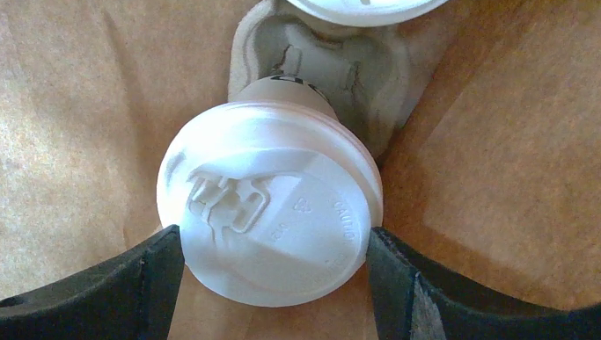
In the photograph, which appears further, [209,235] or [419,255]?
[209,235]

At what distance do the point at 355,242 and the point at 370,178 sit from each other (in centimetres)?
2.4

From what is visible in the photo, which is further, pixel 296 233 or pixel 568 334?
pixel 296 233

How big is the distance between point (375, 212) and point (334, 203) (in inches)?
0.65

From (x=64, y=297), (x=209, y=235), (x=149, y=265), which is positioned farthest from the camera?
(x=209, y=235)

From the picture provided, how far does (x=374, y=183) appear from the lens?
0.133 meters

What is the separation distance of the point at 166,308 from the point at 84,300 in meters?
0.051

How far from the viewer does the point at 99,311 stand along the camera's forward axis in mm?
79

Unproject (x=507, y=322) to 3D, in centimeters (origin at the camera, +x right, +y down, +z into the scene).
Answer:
(2.9, 2.2, 5.3)

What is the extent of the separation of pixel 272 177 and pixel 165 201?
0.130 ft

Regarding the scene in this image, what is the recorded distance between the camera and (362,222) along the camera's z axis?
133mm

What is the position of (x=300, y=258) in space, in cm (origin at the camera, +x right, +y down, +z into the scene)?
(0.0, 3.3, 14.1)

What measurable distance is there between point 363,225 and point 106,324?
0.084 metres

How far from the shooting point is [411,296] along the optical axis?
0.094m

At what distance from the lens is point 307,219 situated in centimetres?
13.2

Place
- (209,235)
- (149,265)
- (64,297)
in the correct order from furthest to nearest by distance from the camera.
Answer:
(209,235) > (149,265) > (64,297)

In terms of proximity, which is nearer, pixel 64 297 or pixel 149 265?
pixel 64 297

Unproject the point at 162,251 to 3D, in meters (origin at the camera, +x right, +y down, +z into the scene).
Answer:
(-0.043, 0.026, 0.118)

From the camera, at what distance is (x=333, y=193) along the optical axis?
12.8 cm

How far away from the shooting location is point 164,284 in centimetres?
11.9

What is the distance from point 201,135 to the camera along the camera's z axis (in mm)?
123

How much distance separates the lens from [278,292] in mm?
150

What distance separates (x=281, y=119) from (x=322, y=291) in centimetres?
7.2
